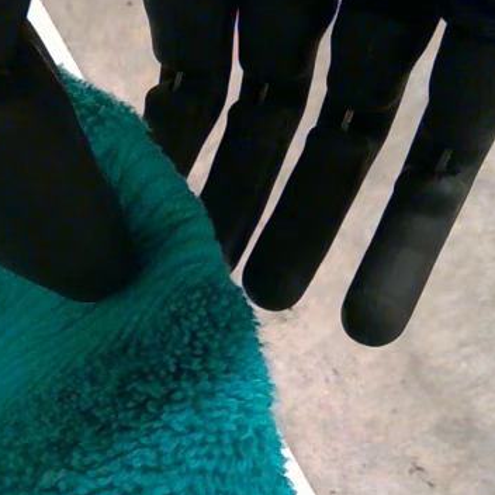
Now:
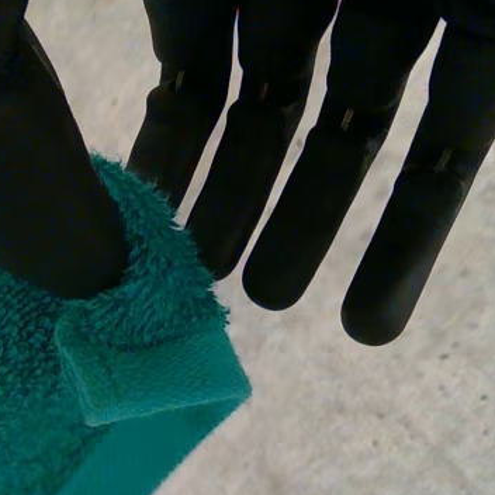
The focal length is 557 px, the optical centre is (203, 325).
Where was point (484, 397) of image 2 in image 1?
out of view
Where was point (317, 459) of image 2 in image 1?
[469, 344]
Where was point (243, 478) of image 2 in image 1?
[380, 351]
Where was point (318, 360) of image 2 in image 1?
out of view
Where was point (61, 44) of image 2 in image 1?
out of view
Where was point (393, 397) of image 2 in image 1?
out of view
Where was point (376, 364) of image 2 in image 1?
out of view
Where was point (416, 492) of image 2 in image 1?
out of view
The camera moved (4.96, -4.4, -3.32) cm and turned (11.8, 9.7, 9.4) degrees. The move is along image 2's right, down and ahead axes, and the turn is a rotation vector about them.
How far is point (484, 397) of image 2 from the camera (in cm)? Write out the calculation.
Same point in image 1: out of view, so can't triangulate
Estimated depth: about 50.8 cm
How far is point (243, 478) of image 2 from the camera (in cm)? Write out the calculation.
Same point in image 1: (380, 351)
Lens distortion: small
With the camera's turn undone = (380, 351) rotated by (-11.8, -9.7, -9.4) degrees = (295, 443)
Shift in x = 295 - 243 = 52 px
Pixels from centre = 295 - 203 = 92 px
Depth = (focal length * move right - pixels from centre * move ahead) / shift = (557 * 4.96 - 92 * (-3.32)) / 52 = (2762.72 - (-305.44)) / 52 = 3068.16 / 52 = 59.0 cm
